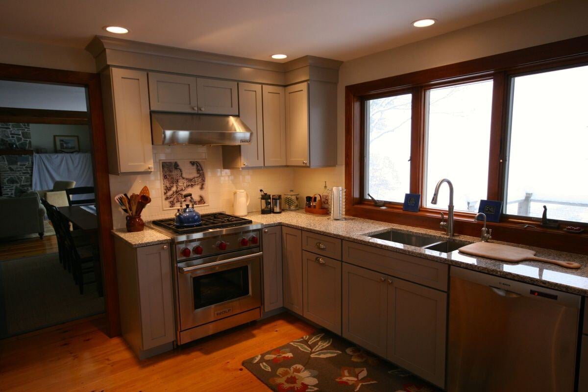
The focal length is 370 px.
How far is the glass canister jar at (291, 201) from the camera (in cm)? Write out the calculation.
Opposite edges: (291, 189), (291, 210)
Physical size ≈ 22.5 cm
Size in pixels = 210 - 189 = 21 px
Distance from the camera = focal length × physical size / size in pixels = 370 × 22.5 / 21 = 396.4 cm
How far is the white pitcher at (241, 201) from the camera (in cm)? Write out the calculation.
Opposite edges: (241, 189), (241, 216)
Physical size ≈ 26.3 cm
Size in pixels = 216 - 189 = 27 px
Distance from the camera = focal length × physical size / size in pixels = 370 × 26.3 / 27 = 360.4 cm
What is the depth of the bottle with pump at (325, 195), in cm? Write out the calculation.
Opposite edges: (325, 181), (326, 209)
Physical size ≈ 28.5 cm
Size in pixels = √((326 - 325)² + (209 - 181)²) = 28 px
Distance from the camera = focal length × physical size / size in pixels = 370 × 28.5 / 28 = 376.6 cm
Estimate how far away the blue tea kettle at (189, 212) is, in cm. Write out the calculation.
Opposite edges: (188, 193), (188, 227)
Physical size ≈ 27.6 cm
Size in pixels = 227 - 193 = 34 px
Distance from the camera = focal length × physical size / size in pixels = 370 × 27.6 / 34 = 300.4 cm
